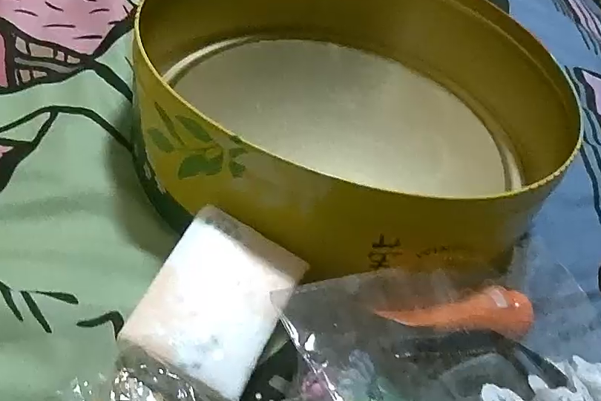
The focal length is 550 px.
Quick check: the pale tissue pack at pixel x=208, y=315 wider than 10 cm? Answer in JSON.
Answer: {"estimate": false}
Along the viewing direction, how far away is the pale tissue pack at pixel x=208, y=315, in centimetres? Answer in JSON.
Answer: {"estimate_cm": 22.5}
